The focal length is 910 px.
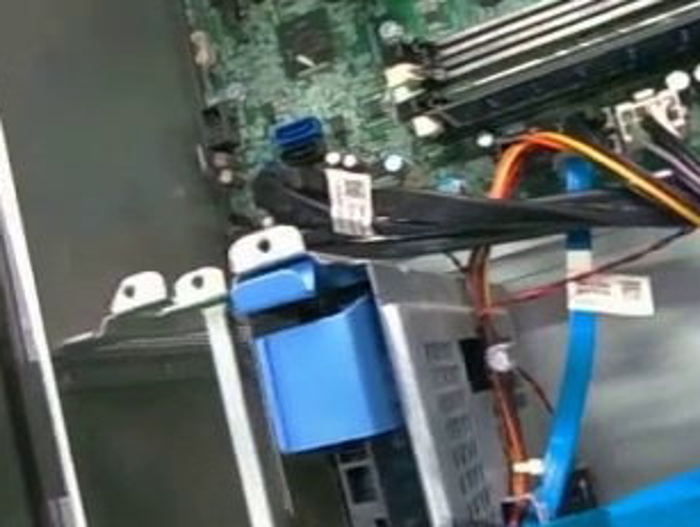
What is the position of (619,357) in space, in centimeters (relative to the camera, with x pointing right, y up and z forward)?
(9.7, -3.4, 32.4)

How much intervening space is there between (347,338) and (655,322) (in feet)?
0.56

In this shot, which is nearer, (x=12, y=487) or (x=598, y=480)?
(x=12, y=487)

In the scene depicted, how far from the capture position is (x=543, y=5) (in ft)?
1.04

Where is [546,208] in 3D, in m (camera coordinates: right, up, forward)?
(0.056, 0.015, 0.259)

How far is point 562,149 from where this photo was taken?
278 millimetres

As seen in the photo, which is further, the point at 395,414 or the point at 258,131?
the point at 258,131

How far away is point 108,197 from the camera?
26.7 centimetres

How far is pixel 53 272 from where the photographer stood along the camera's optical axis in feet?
0.73

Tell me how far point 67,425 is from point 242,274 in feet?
0.18

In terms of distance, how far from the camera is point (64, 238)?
233mm

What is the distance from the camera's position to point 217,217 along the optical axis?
0.35 m

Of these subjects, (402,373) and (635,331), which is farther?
(635,331)

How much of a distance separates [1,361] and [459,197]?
129 mm

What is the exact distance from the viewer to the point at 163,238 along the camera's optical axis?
29.9cm

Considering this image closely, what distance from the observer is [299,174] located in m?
0.34

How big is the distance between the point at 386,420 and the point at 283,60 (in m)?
0.20

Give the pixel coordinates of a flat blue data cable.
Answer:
(630, 525)
